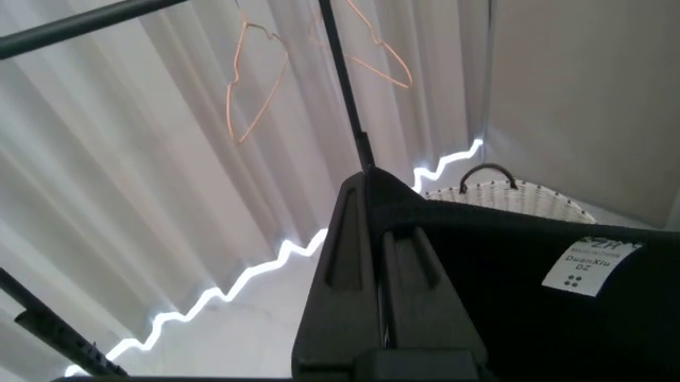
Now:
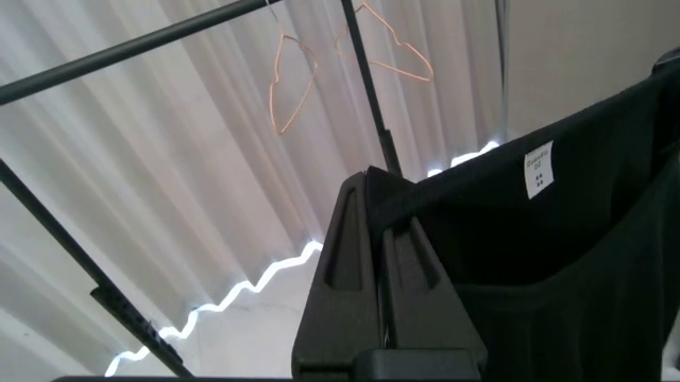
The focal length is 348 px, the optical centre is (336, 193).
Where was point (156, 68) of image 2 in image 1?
[105, 51]
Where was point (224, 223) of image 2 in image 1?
[188, 222]
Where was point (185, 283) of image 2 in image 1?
[145, 286]
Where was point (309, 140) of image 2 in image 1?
[282, 135]
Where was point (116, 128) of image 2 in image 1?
[58, 119]
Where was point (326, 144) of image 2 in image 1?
[300, 139]
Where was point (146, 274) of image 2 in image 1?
[99, 277]
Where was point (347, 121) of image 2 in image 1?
[323, 115]
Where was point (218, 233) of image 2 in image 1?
[181, 234]
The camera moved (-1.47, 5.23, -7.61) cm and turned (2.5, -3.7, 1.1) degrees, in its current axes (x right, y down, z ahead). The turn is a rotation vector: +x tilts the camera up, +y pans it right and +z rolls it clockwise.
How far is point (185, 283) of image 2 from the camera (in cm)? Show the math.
In image 1: (145, 286)
Lens distortion: small
Corrected for the turn = (145, 286) rotated by (-2.5, 3.7, -1.1) degrees = (173, 303)
Shift in y = 303 - 283 = 20 px
Pixels from centre = 303 - 193 = 110 px
Depth = (focal length × move down - pixels from centre × move ahead) / shift = (348 × 5.23 - 110 × (-7.61)) / 20 = (1820.04 - (-837.1)) / 20 = 2657.14 / 20 = 132.9 cm
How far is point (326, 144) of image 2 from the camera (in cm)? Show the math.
In image 1: (300, 139)
Lens distortion: small
Corrected for the turn = (300, 139) rotated by (-2.5, 3.7, -1.1) degrees = (322, 155)
Shift in y = 155 - 144 = 11 px
Pixels from centre = 155 - 193 = -38 px
Depth = (focal length × move down - pixels from centre × move ahead) / shift = (348 × 5.23 - (-38) × (-7.61)) / 11 = (1820.04 - 289.18) / 11 = 1530.86 / 11 = 139.2 cm
